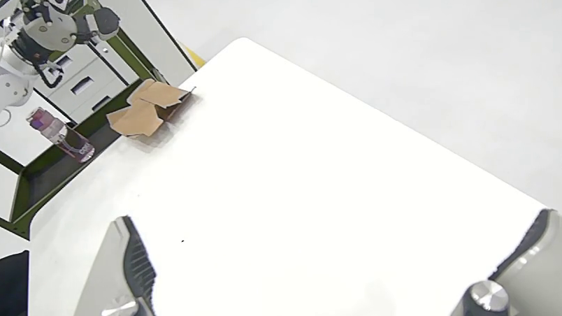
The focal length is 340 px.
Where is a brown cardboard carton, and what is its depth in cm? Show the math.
Location: (153, 101)
Endpoints: (120, 133), (171, 86)
Size in pixels = √((171 - 120)² + (133 - 86)²) = 69 px
Physical size ≈ 13.3 cm
Distance = focal length · physical size / size in pixels = 340 · 13.3 / 69 = 65.5 cm
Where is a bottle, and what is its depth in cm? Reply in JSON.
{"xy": [41, 121], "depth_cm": 91.6}
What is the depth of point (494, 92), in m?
1.154
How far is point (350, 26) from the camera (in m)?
1.743
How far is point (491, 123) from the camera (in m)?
1.088
